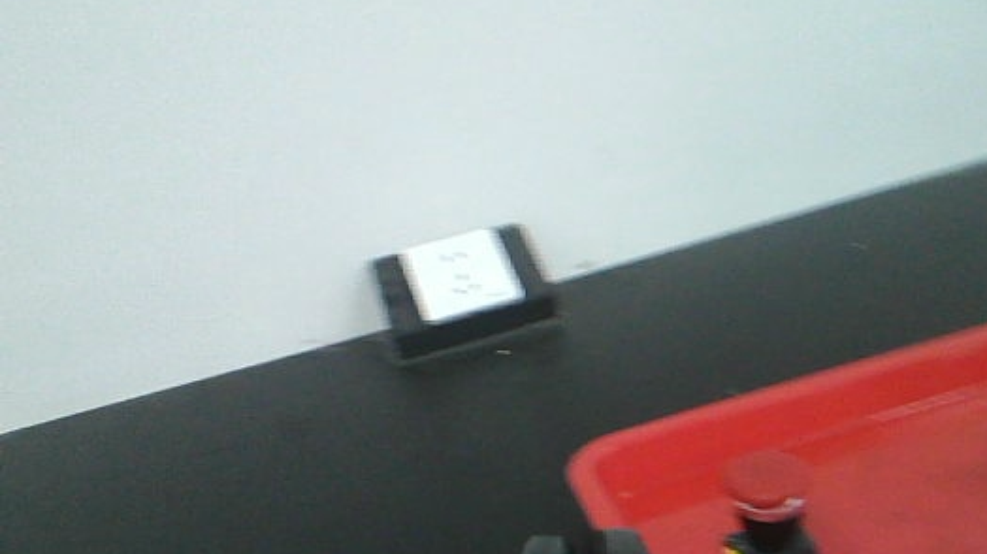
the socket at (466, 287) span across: 14.2 cm
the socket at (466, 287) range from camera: 82.9 cm
